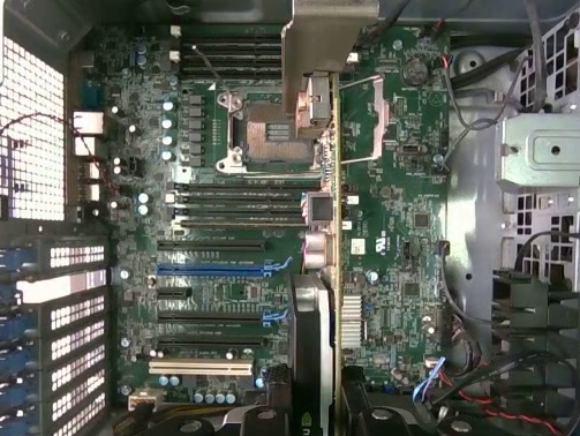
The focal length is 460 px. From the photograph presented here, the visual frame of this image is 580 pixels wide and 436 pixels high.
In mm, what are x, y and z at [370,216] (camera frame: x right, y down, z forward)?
(68, -1, 383)

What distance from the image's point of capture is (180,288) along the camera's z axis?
380 millimetres

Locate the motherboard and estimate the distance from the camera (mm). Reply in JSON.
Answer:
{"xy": [398, 227], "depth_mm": 382}

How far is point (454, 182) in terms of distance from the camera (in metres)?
0.396

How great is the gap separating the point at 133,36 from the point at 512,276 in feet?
1.169

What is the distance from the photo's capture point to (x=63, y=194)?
350mm

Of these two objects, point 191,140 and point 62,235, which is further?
point 191,140

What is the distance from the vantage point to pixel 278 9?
371 mm

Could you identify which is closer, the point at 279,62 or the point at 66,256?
the point at 66,256

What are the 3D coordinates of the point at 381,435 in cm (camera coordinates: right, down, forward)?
(2.0, 4.7, 9.6)

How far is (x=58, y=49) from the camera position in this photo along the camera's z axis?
1.091 ft

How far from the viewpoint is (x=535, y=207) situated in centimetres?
36.0

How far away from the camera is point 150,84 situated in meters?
0.389

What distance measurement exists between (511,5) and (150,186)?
12.58 inches

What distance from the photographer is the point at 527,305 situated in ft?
1.010

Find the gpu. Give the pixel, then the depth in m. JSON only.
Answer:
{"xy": [315, 321], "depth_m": 0.134}

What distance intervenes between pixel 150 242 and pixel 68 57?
15.8cm

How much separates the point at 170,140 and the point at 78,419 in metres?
0.227
